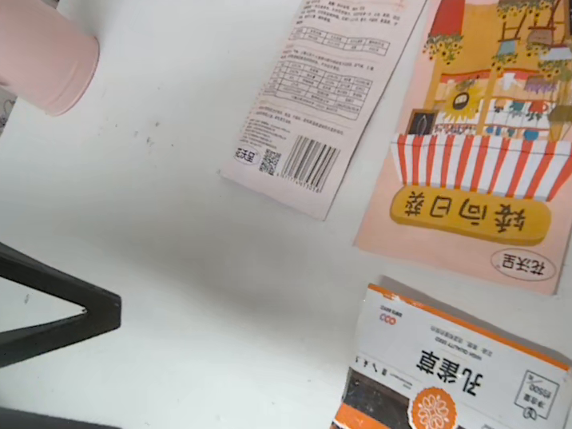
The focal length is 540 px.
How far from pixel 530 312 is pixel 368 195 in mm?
116

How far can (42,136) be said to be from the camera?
0.610m

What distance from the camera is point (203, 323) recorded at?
365 mm

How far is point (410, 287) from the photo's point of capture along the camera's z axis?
0.282 metres

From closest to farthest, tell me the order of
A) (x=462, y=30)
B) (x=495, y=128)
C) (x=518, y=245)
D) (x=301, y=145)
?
(x=518, y=245) → (x=495, y=128) → (x=462, y=30) → (x=301, y=145)

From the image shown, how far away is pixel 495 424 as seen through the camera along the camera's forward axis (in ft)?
0.756

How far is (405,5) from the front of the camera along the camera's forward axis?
354 mm

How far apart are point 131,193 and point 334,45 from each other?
0.684 feet

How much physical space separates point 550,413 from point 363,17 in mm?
264

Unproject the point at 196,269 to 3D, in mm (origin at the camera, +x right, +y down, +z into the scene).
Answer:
(-61, 38, 388)

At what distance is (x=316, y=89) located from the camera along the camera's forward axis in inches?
14.84

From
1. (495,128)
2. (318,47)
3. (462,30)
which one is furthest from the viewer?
(318,47)

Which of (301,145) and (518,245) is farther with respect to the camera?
(301,145)

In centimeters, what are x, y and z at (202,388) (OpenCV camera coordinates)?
(-5.2, 10.6, 34.7)

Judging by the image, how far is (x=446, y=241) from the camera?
0.911ft

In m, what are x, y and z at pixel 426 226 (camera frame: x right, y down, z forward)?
(0.078, 0.007, 0.288)

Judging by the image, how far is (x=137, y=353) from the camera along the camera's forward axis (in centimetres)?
39.6

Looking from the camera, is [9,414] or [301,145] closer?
[9,414]

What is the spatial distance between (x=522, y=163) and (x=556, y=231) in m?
0.039

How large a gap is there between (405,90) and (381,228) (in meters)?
0.085

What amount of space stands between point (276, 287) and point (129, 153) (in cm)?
22.5

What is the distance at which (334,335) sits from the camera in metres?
0.300

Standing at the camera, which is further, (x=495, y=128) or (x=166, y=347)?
(x=166, y=347)
